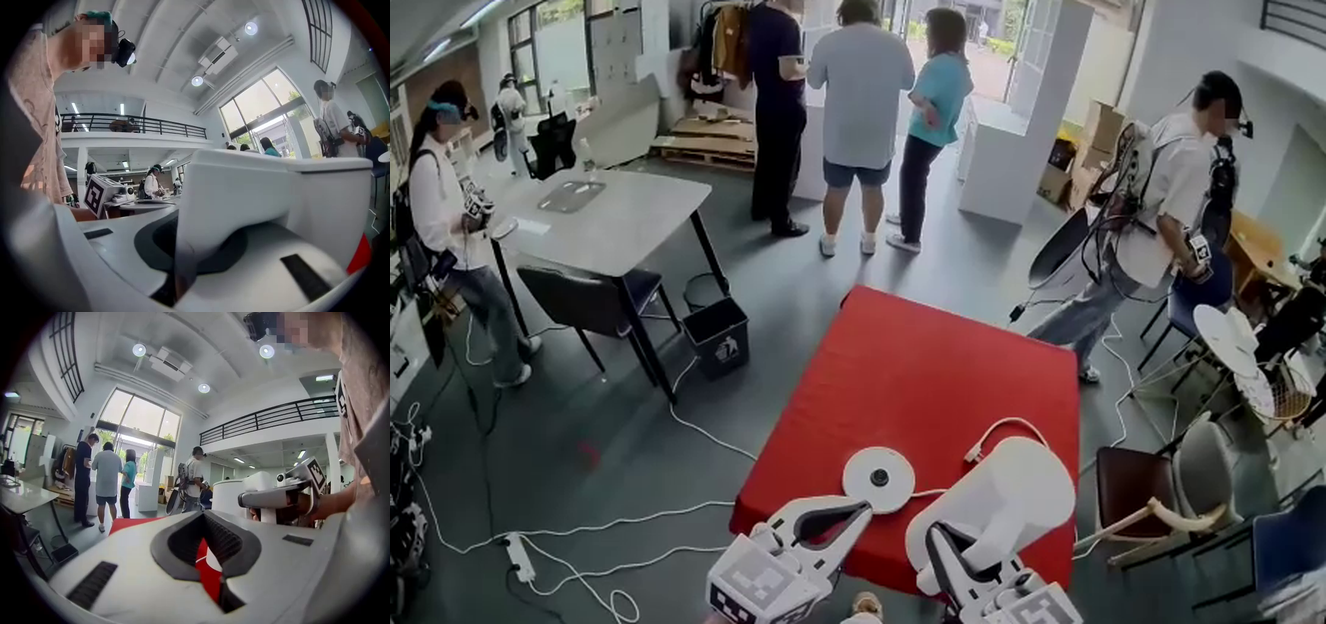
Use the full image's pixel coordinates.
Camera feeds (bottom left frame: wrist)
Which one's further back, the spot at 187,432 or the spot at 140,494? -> The spot at 187,432
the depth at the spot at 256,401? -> 255 centimetres
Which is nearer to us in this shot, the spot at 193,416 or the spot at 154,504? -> The spot at 154,504
